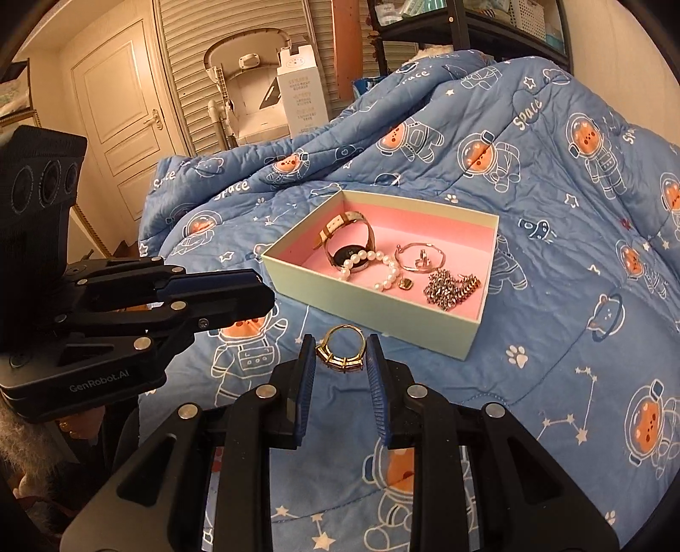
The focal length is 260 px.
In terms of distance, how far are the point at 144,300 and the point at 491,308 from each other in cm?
26.4

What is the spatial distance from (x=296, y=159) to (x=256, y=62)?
1.12 m

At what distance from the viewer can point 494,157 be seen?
0.31 meters

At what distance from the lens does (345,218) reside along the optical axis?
9.80 inches

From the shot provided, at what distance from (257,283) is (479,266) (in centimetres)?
22.5

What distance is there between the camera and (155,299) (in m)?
0.12

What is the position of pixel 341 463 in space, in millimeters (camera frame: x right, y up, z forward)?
(1, -123, 137)

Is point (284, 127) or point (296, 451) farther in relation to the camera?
point (284, 127)

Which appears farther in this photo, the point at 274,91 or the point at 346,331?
the point at 274,91

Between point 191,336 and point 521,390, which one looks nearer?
point 191,336

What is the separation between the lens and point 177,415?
6.1cm

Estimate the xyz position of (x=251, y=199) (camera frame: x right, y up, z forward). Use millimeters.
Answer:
(-155, 131, 432)

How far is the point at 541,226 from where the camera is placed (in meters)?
0.28

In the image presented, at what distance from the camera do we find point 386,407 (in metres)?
0.07

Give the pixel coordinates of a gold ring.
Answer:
(340, 350)

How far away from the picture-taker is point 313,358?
0.11m

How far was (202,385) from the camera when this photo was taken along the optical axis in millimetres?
185

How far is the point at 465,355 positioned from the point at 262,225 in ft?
1.04
